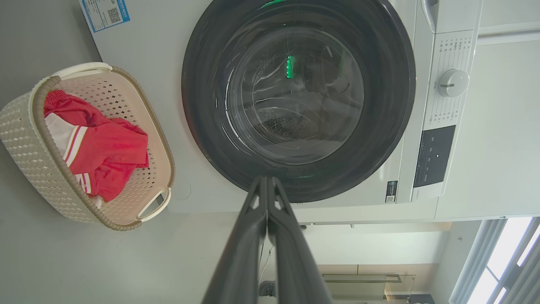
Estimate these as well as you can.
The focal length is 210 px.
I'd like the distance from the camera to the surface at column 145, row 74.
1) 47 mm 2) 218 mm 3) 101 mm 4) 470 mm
4
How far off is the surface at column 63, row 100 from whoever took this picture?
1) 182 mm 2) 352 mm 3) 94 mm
2
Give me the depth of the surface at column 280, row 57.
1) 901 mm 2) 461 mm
2
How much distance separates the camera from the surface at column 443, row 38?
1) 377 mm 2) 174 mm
1
